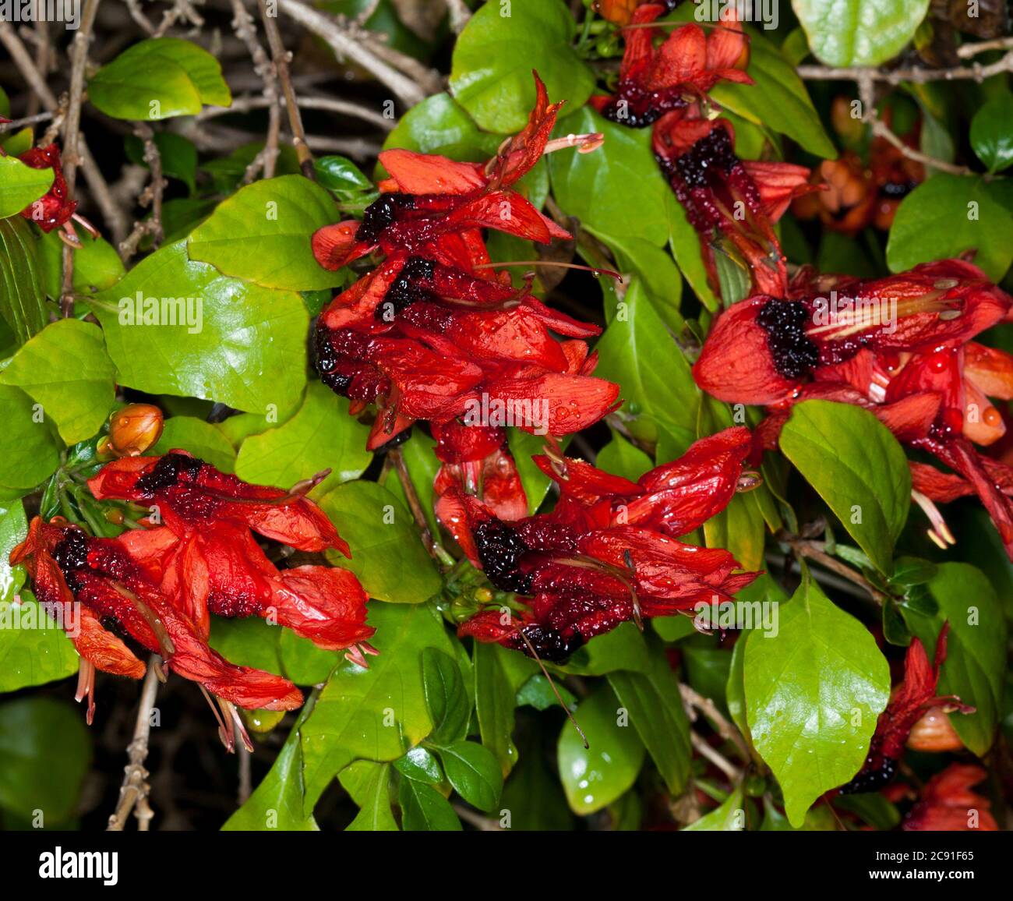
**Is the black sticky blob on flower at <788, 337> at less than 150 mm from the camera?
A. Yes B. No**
B

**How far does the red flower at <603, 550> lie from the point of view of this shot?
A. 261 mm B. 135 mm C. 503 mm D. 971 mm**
A

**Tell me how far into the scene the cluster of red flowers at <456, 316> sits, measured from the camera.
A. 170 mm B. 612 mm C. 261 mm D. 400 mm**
C

